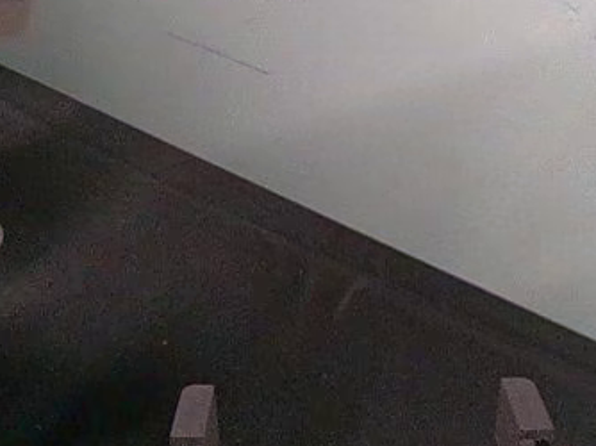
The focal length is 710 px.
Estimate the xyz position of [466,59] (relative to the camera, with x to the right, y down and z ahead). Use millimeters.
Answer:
(163, -158, 664)

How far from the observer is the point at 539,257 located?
0.731 meters

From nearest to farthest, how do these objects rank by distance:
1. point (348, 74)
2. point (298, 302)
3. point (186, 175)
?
point (298, 302), point (186, 175), point (348, 74)

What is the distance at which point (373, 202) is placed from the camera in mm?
765

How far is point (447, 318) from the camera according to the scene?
1.262 ft

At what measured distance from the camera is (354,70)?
0.705 metres

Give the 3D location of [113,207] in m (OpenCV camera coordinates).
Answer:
(-0.100, -0.009, 0.383)

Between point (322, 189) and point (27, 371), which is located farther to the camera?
point (322, 189)

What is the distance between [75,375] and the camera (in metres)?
0.289

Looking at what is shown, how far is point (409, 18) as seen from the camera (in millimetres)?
664

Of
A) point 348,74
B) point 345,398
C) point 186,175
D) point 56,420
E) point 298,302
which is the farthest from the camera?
point 348,74

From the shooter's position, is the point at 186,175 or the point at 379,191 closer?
the point at 186,175

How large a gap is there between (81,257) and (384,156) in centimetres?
44.7

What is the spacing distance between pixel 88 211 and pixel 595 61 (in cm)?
47.9

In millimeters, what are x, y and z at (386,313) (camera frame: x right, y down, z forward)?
(47, 47, 376)

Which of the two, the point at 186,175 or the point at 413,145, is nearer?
the point at 186,175

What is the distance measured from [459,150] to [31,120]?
1.423ft

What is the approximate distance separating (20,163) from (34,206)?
37 mm

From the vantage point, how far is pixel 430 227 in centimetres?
75.7

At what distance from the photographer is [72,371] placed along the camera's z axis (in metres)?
0.290

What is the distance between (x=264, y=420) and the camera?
30.0 centimetres

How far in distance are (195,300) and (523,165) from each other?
0.453m

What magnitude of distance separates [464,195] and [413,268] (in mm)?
341
